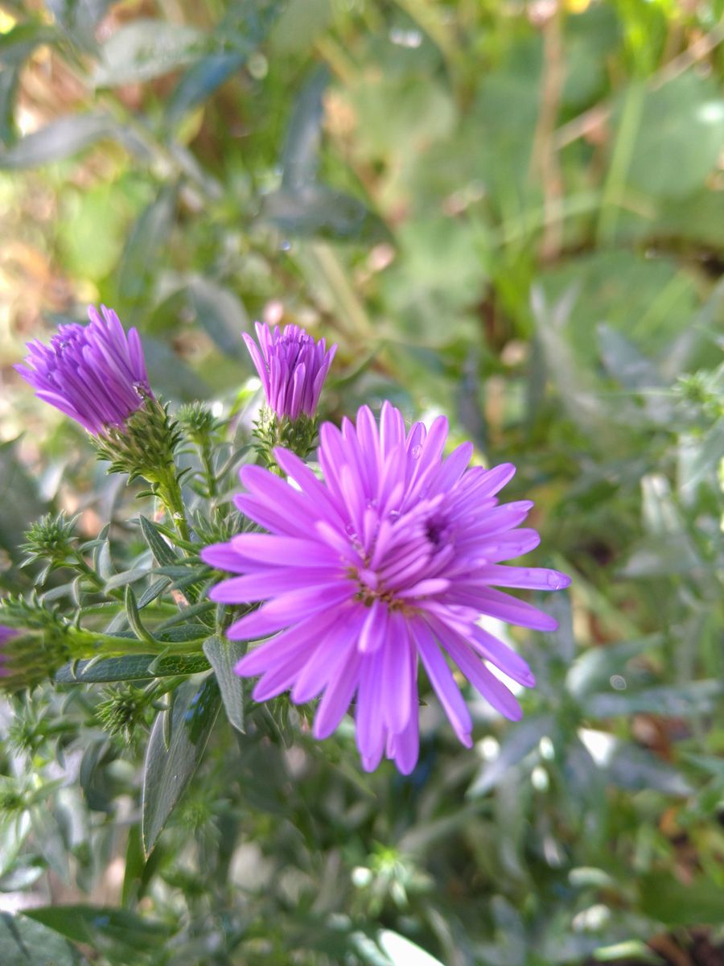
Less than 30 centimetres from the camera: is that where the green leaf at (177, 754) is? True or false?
True
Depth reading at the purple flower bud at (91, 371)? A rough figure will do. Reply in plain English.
The depth is 12 centimetres.
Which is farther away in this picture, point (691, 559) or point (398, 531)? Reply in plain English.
Point (691, 559), it's more distant.
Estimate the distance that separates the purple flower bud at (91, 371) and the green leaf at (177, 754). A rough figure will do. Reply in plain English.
~4 centimetres
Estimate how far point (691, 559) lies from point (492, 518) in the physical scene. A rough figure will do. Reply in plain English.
approx 7 centimetres
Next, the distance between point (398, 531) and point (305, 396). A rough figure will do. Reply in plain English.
Somewhere around 3 centimetres.
